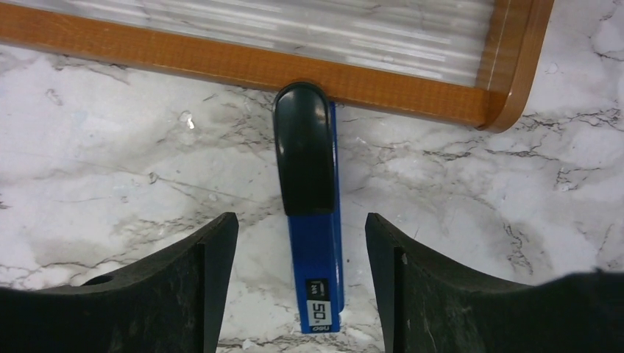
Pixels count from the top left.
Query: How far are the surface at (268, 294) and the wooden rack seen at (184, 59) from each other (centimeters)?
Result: Approx. 15.8 centimeters.
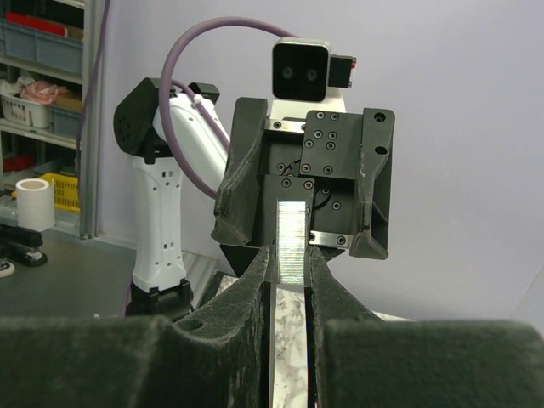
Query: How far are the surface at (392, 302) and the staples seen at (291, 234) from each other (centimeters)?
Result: Approx. 83.7 centimeters.
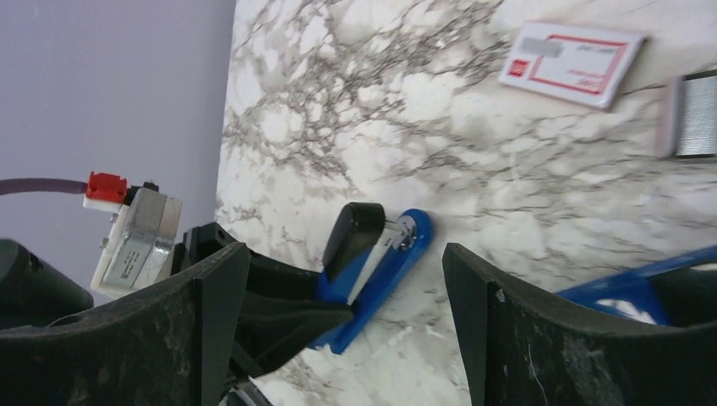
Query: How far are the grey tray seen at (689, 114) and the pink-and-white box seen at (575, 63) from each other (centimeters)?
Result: Approx. 6.1 centimeters.
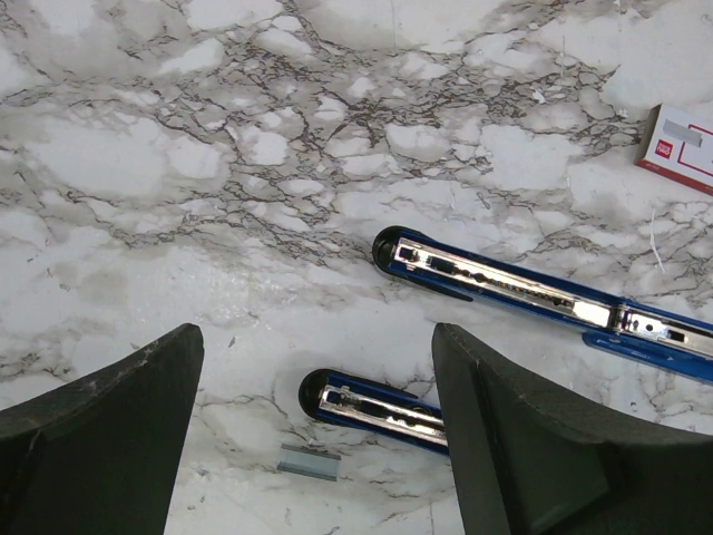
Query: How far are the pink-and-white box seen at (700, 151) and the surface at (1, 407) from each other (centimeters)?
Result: Approx. 44.0 centimeters.
